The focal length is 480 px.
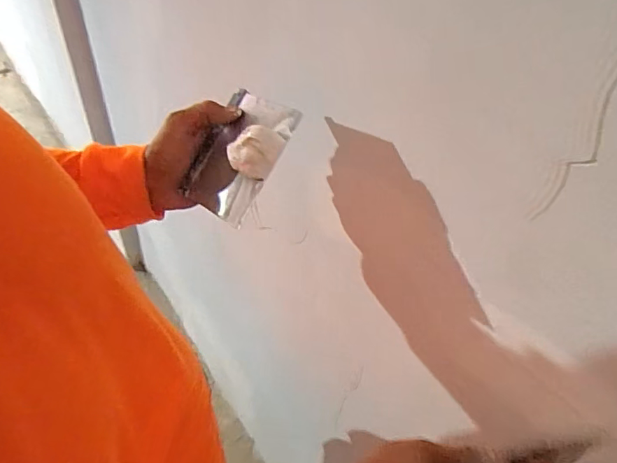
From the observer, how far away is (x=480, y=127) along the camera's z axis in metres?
0.35

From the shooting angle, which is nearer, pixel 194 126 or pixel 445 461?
pixel 445 461

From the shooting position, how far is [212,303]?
102.1cm

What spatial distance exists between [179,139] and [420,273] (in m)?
0.26

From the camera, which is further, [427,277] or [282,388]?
[282,388]

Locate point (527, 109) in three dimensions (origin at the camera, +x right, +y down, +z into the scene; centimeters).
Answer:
(14.5, -8.1, 31.7)

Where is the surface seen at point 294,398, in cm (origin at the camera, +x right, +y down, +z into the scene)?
(-3.1, 35.7, 102.5)

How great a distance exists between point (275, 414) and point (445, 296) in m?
0.75

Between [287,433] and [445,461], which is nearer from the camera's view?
[445,461]

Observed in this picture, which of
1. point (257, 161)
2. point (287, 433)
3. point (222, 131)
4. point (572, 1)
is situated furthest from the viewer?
point (287, 433)

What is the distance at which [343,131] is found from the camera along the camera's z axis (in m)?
0.46

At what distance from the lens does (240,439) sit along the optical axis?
1.42m

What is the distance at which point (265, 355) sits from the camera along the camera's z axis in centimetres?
101.2

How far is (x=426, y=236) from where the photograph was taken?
429mm

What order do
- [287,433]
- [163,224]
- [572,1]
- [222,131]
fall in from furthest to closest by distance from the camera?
[287,433], [163,224], [222,131], [572,1]

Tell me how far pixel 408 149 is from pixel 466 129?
6.0 centimetres

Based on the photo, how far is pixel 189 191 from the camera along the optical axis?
47.7 cm

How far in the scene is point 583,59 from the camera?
0.891 ft

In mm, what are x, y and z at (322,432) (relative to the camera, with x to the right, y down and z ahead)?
(30, 427, 1017)

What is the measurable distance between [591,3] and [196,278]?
88.1cm

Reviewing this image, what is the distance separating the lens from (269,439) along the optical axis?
1190 mm

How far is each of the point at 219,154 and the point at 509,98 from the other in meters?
0.27

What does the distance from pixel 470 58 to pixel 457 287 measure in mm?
191
